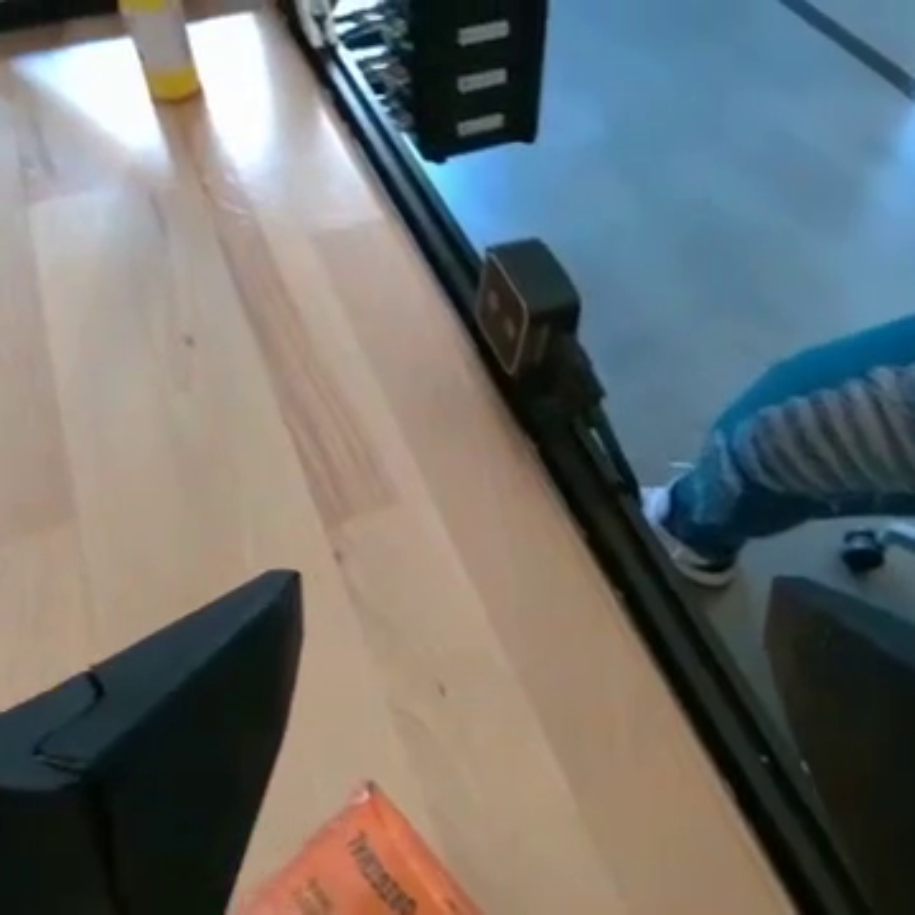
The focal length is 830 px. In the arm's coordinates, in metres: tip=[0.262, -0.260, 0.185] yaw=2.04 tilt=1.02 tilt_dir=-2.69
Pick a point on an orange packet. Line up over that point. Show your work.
Orange packet: at (364, 873)
Where the gripper would land: (469, 905)
Offset right in the picture ≈ -0.025 m
Offset up in the picture ≈ -0.018 m (as if seen from straight overhead; perspective puts the point's pixel above the landing spot)
Picture right, in the arm's axes = (cos(yaw), sin(yaw)) = (cos(2.04), sin(2.04)) = (-0.452, 0.892)
Picture up, in the arm's axes = (-sin(yaw), cos(yaw)) = (-0.892, -0.452)
Move = offset right × picture right + offset up × picture up = -0.025 × (-0.452, 0.892) + (-0.018) × (-0.892, -0.452) = (0.027, -0.014) m
Goal = tip + move = (0.262, -0.260) + (0.027, -0.014) = (0.289, -0.274) m
Length of the move = √(0.027² + (-0.014)²) = 0.030 m
Lined up before moving (within 0.02 m)? 0.030 ≥ 0.02, so no
